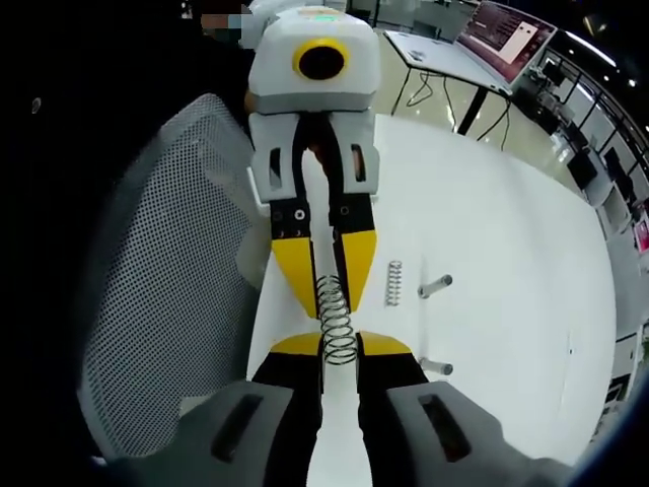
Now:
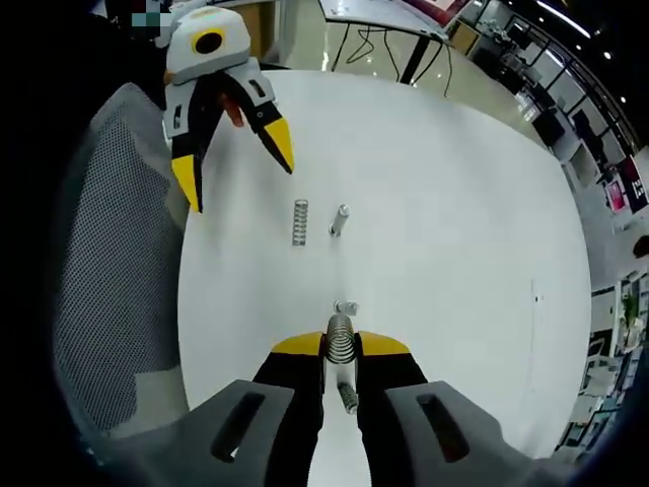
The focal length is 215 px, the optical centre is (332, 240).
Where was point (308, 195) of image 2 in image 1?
[402, 256]
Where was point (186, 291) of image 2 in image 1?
[265, 341]
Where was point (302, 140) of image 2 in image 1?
[390, 195]
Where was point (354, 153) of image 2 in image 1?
[438, 214]
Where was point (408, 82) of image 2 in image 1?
[464, 133]
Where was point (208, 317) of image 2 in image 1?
hidden
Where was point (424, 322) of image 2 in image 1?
[487, 374]
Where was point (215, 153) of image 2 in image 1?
hidden
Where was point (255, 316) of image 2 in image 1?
[343, 372]
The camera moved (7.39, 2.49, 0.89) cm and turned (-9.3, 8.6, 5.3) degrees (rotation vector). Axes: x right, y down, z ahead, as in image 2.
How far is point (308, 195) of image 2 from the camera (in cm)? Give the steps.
In image 1: (402, 256)
Lens distortion: small
Corrected for the turn = (402, 256) rotated by (9.3, -8.6, -5.3) degrees = (367, 216)
Disparity in x = 367 − 308 = 59 px
Pixels from centre = 367 − 332 = 35 px
Depth = (focal length × move right − pixels from centre × move ahead) / disparity = (215 × 7.39 − 35 × 0.89) / 59 = (1588.85 − 31.15) / 59 = 1557.7 / 59 = 26.4 cm
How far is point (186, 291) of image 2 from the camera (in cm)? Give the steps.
In image 1: (265, 341)
Lens distortion: too large to triangulate
Depth ≈ 20.3 cm
